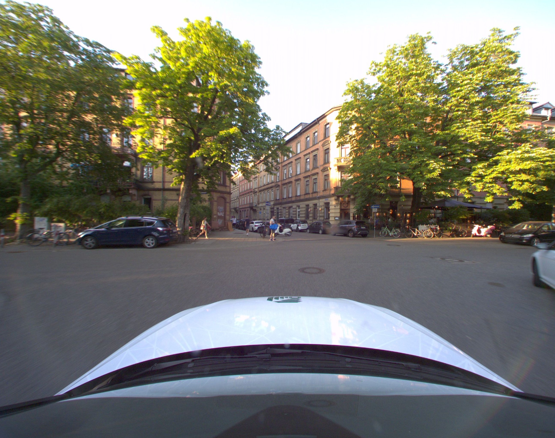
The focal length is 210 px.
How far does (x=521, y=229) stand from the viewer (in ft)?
46.5

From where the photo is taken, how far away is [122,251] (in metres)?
10.2

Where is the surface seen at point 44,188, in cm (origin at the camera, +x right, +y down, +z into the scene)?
(-1816, -220, 1592)

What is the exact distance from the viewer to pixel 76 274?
582 cm

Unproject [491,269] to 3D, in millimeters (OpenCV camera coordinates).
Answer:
(6588, 1605, 6517)

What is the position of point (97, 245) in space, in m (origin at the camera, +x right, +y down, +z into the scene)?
(-9.41, 1.43, 10.65)

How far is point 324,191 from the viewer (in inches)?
1091

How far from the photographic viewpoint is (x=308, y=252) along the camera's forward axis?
30.5ft

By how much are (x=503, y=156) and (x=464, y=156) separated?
2.80 meters

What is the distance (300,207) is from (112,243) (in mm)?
25898

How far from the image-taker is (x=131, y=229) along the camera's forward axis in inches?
423

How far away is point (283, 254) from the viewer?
8.70 meters

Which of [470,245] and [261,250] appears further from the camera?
[470,245]

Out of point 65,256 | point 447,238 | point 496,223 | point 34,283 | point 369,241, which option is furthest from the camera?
point 496,223

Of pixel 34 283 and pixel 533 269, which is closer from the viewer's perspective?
pixel 533 269

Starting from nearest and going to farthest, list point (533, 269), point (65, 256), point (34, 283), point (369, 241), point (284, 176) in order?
point (533, 269) < point (34, 283) < point (65, 256) < point (369, 241) < point (284, 176)

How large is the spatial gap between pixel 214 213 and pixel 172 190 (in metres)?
4.99

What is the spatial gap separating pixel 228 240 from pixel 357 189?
37.7ft

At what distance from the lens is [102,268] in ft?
21.5

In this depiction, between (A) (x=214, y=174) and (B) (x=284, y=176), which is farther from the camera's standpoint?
(B) (x=284, y=176)

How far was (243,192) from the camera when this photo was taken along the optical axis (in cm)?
6282

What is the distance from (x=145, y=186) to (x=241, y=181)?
42782mm

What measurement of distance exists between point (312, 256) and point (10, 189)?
2247 centimetres
